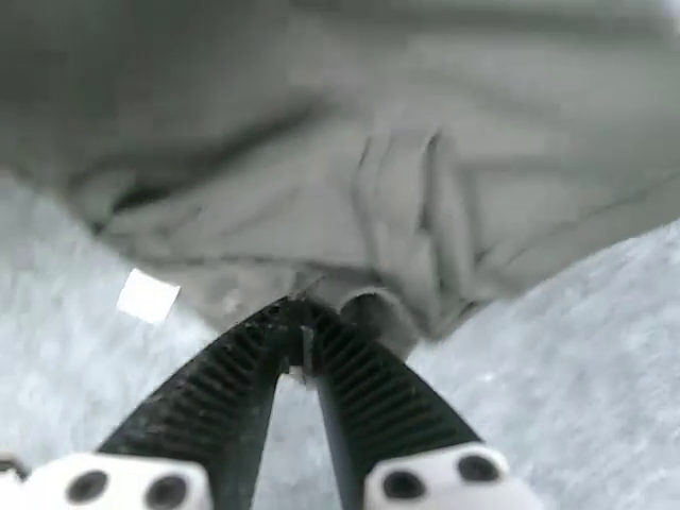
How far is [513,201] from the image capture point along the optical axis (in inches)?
6.04

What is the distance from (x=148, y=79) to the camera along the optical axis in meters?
0.14

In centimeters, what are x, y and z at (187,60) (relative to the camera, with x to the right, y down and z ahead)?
(-4.2, -5.4, 14.1)

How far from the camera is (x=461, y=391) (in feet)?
0.64

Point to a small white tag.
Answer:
[147, 296]

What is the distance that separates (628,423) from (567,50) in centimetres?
15.7

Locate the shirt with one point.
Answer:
(351,203)

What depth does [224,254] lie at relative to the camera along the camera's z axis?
0.527 feet

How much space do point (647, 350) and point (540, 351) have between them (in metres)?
0.04

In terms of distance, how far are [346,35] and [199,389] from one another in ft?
0.33

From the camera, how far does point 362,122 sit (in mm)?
145

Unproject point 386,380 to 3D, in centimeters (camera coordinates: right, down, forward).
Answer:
(1.1, 2.8, 10.1)

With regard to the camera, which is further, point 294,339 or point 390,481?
point 294,339

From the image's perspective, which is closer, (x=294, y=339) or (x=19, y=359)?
(x=294, y=339)

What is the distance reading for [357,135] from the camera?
0.482ft

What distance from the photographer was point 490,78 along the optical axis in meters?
0.14

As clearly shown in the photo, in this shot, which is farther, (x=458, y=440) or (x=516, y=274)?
(x=516, y=274)

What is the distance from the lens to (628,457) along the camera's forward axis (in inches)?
8.34

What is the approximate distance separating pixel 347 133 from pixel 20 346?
14.9cm
